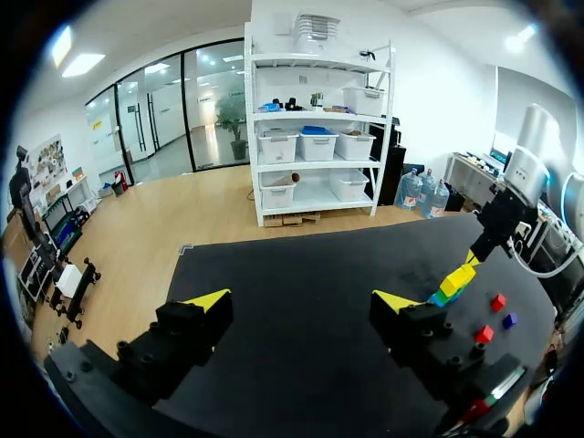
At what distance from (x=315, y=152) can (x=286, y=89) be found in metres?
0.732

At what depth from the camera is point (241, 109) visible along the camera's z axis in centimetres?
243.6

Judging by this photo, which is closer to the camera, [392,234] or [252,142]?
[392,234]

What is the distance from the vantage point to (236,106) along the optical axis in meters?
2.388

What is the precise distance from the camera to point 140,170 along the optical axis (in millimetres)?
2699

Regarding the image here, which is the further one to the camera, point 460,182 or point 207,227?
point 460,182

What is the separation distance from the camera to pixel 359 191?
172.4 centimetres

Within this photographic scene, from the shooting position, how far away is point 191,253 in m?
0.424

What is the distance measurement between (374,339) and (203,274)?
371 mm

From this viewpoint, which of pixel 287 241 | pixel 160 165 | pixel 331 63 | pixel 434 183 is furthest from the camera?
pixel 160 165

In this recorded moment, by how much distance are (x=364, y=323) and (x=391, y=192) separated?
75.74 inches

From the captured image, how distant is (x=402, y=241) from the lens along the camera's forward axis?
47.8cm

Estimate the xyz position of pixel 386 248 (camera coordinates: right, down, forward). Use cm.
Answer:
(22.0, 6.5, 45.6)

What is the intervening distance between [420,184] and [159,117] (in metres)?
4.024

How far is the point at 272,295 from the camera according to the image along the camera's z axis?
0.349m

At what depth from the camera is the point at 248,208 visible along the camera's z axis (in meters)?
1.930

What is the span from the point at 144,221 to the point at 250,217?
1.326 m

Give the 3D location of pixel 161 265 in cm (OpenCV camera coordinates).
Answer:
(-111.1, 34.3, 122.0)

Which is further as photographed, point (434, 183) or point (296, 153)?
point (434, 183)

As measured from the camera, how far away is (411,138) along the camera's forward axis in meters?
1.839

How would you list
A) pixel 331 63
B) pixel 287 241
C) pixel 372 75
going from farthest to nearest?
pixel 372 75 → pixel 331 63 → pixel 287 241

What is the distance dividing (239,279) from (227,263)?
0.057 metres

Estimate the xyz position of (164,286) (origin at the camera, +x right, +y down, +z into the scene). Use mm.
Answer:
(-981, 454, 1079)
